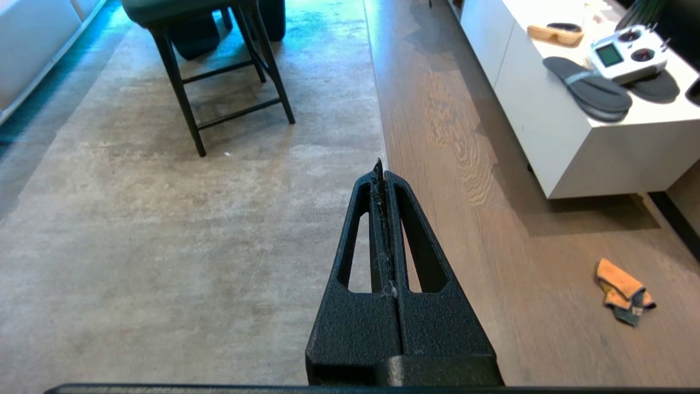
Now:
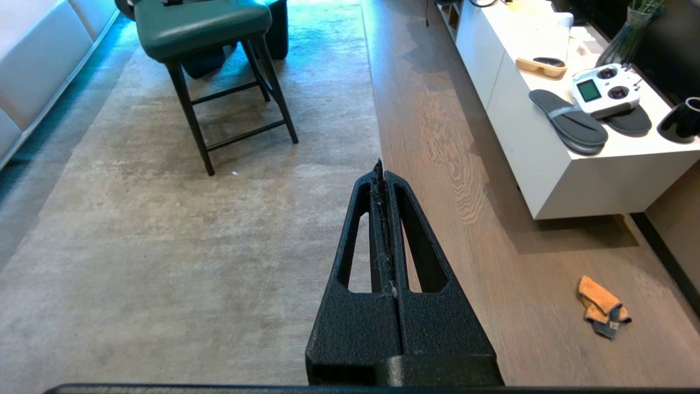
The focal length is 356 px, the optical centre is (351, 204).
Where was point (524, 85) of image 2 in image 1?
[536, 53]
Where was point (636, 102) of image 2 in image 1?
[663, 65]
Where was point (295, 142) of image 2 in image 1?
[292, 123]
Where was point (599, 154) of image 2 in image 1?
[623, 121]
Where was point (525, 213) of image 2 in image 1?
[538, 193]
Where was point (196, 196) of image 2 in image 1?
[185, 177]
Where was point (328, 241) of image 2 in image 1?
[326, 223]
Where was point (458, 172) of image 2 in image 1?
[464, 153]
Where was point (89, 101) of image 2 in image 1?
[77, 83]
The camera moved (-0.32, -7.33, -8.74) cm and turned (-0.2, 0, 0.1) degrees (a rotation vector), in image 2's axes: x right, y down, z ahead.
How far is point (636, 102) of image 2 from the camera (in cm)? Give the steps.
Same point in image 1: (663, 65)
Lens distortion: small
Corrected for the turn = (663, 65) rotated by (0.2, 0, -0.1) degrees = (663, 63)
Disparity in y = 63 - 102 = -39 px
Pixels from centre = 63 - 204 = -141 px
Depth = (focal length * move down - pixels from centre * move ahead) / disparity = (356 * (-7.33) - (-141) * (-8.74)) / (-39) = (-2609.48 - 1232.34) / (-39) = -3841.82 / (-39) = 98.5 cm
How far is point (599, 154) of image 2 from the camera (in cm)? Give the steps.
Same point in image 1: (623, 121)
Lens distortion: small
Corrected for the turn = (623, 121) rotated by (0.2, 0, -0.1) degrees = (623, 119)
Disparity in y = 119 - 154 = -35 px
Pixels from centre = 119 - 204 = -85 px
Depth = (focal length * move down - pixels from centre * move ahead) / disparity = (356 * (-7.33) - (-85) * (-8.74)) / (-35) = (-2609.48 - 742.9) / (-35) = -3352.38 / (-35) = 95.8 cm
